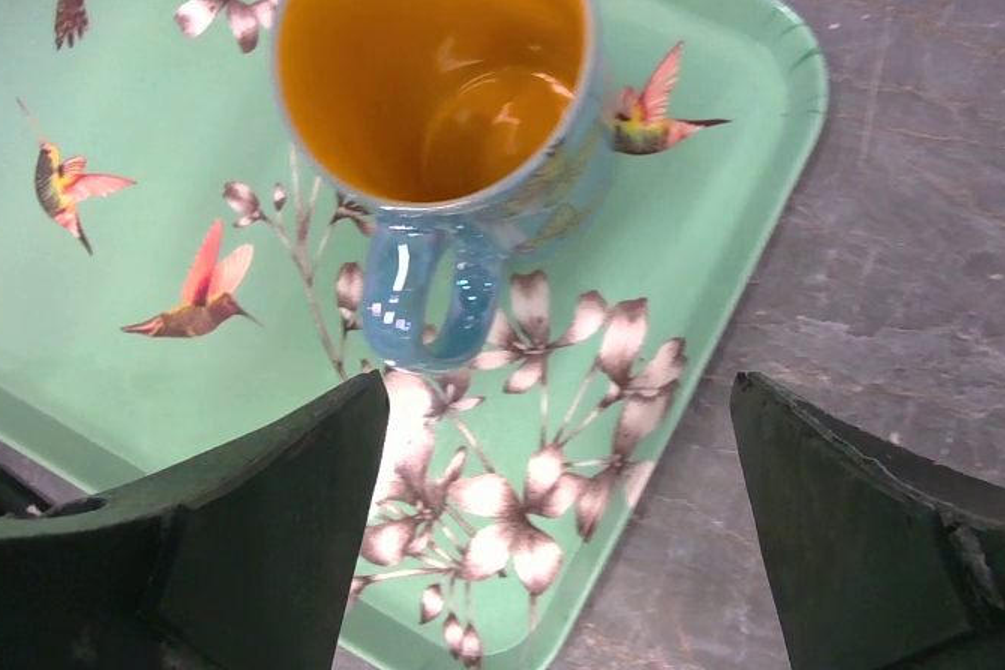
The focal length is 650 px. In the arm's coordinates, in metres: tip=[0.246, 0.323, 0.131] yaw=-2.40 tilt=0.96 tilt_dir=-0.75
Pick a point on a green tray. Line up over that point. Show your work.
Green tray: pixel (528, 436)
Going straight down, the gripper lands at: (595, 372)
Error right in the picture ≈ -0.027 m
Error up in the picture ≈ -0.027 m
Picture right, in the arm's axes = (cos(yaw), sin(yaw)) = (cos(-2.40), sin(-2.40)) = (-0.737, -0.675)
Picture up, in the arm's axes = (-sin(yaw), cos(yaw)) = (0.675, -0.737)
Move = error right × picture right + error up × picture up = -0.027 × (-0.737, -0.675) + (-0.027) × (0.675, -0.737) = (0.002, 0.038) m
Goal = tip + move = (0.246, 0.323) + (0.002, 0.038) = (0.248, 0.361) m
Distance to move = √(0.002² + 0.038²) = 0.038 m
Lined up to begin with (within 0.02 m)? 0.038 ≥ 0.02, so no
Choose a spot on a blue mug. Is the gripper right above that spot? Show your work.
Blue mug: pixel (428, 39)
Going straight down, the gripper lands at: (595, 372)
Error right in the picture ≈ -0.052 m
Error up in the picture ≈ 0.117 m
Picture right, in the arm's axes = (cos(yaw), sin(yaw)) = (cos(-2.40), sin(-2.40)) = (-0.737, -0.675)
Picture up, in the arm's axes = (-sin(yaw), cos(yaw)) = (0.675, -0.737)
Move = error right × picture right + error up × picture up = -0.052 × (-0.737, -0.675) + 0.117 × (0.675, -0.737) = (0.117, -0.051) m
Goal = tip + move = (0.246, 0.323) + (0.117, -0.051) = (0.363, 0.272) m
Distance to move = √(0.117² + (-0.051)²) = 0.128 m
Lined up (within 0.02 m)? 0.128 ≥ 0.02, so no
